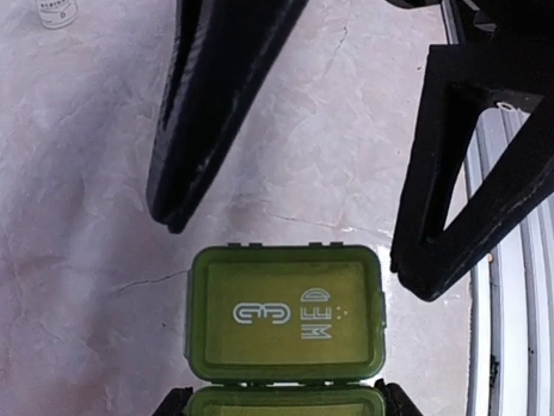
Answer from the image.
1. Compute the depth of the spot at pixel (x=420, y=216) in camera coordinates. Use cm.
9.9 centimeters.
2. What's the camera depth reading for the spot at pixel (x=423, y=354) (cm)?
21.4 centimeters.
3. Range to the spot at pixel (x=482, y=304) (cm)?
23.1 centimeters.
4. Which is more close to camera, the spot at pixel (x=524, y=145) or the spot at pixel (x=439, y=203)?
The spot at pixel (x=524, y=145).
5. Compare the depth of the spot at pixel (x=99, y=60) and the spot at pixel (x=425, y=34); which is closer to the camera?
The spot at pixel (x=99, y=60).
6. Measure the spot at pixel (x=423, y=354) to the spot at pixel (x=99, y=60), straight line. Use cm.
29.5 centimeters.
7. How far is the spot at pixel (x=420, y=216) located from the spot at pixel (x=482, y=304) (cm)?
16.9 centimeters.
